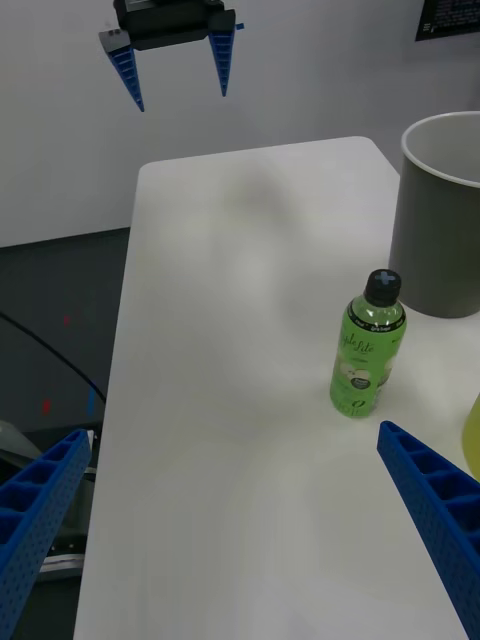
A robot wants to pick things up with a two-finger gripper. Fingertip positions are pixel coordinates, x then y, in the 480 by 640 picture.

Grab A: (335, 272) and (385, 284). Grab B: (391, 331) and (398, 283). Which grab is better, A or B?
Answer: B

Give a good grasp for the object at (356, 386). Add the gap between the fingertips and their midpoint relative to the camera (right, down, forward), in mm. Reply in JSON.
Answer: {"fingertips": [[339, 297], [417, 316]], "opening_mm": 74, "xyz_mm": [136, -16, 379]}

